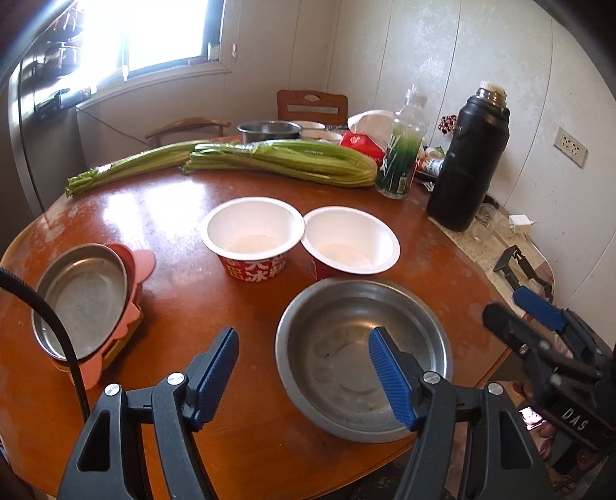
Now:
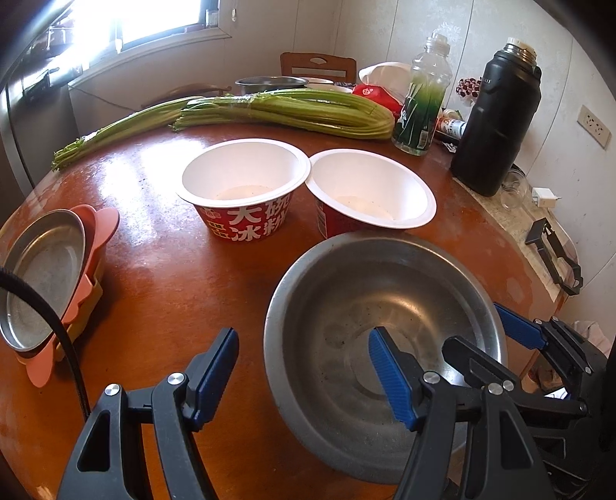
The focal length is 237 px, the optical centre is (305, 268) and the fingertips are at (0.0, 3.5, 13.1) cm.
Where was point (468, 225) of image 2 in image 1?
[437, 261]
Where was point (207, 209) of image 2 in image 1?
[229, 259]
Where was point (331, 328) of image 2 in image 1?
[319, 344]
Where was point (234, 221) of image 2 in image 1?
[249, 268]
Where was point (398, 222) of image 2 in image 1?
[370, 267]
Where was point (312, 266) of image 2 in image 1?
[306, 300]
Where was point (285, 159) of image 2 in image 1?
[285, 217]
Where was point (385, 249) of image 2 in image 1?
[360, 288]
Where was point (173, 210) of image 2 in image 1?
[194, 252]
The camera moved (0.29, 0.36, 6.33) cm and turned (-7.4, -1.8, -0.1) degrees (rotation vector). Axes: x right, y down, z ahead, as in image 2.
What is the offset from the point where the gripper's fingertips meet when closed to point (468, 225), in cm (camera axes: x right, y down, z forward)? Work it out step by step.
In image 1: (437, 261)
Lens distortion: too large to triangulate
Depth by eye ≈ 24.2 cm
Right of the camera ≈ 20.4 cm
Down from the camera ≈ -5.5 cm
From the fingertips = (right, down, depth) - fingertips = (20.4, -5.5, 24.2) - (0.0, 3.5, 13.1) = (20.4, -9.0, 11.1) cm
Between the fingers? no
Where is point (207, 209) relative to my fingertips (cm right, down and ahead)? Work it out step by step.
In image 1: (229, 259)
Lens distortion: too large to triangulate
Depth by eye ≈ 14.7 cm
Right of the camera ≈ -6.7 cm
Down from the camera ≈ -4.0 cm
From the fingertips = (right, down, depth) - fingertips = (-6.7, -4.0, 14.7) - (0.0, 3.5, 13.1) = (-6.7, -7.5, 1.6) cm
Between the fingers? no
